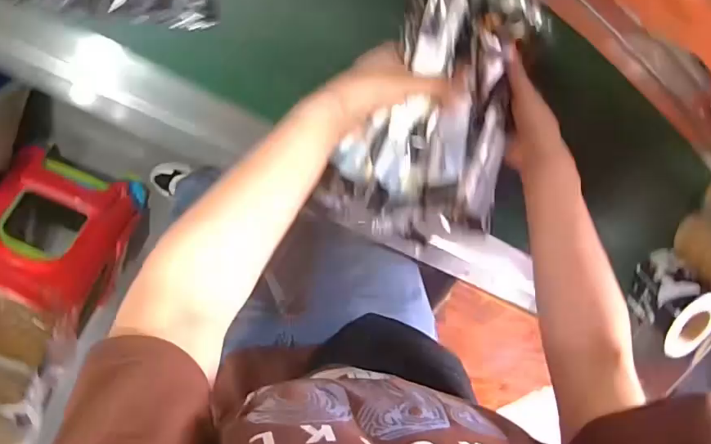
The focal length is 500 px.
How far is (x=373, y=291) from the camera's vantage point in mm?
646

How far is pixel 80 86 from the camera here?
51.6 centimetres

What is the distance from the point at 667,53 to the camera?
578 millimetres

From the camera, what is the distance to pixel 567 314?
40.3 centimetres

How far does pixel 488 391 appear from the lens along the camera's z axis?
870mm

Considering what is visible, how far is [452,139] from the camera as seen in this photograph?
1.447 ft

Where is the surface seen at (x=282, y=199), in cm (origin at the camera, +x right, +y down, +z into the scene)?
(-5.5, -1.7, 37.7)

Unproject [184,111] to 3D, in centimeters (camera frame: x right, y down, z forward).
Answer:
(-20.6, -13.4, 57.3)

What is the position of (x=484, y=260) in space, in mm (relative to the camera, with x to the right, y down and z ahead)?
(189, 56, 719)

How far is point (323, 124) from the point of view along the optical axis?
1.283ft

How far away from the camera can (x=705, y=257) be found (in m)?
0.679

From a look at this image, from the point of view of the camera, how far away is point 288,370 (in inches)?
18.92

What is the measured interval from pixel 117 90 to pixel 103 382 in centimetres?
41.4

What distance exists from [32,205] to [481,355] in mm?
1272
